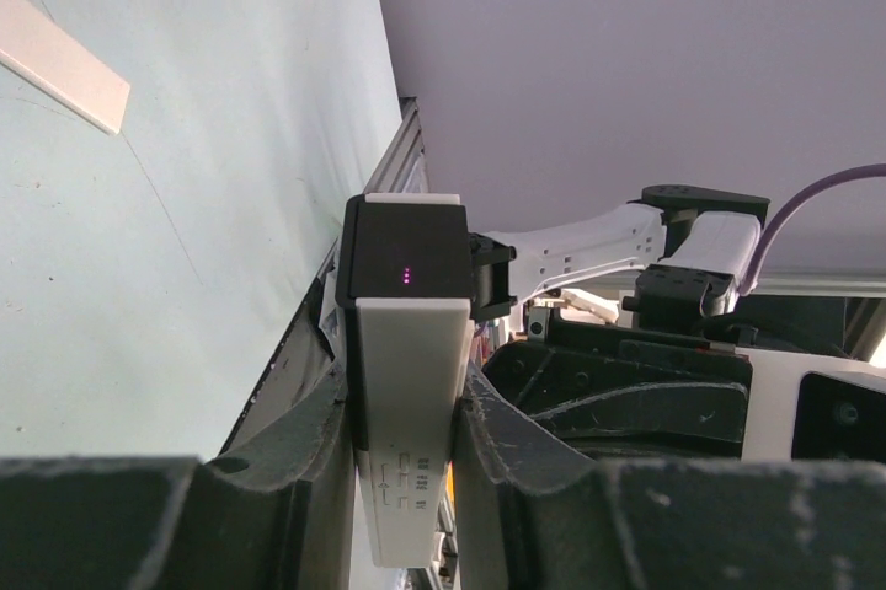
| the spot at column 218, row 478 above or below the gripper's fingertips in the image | below |
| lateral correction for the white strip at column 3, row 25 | 0.15 m to the left |
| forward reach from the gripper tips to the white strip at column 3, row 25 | 0.13 m |
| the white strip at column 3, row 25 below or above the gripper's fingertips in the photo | above |
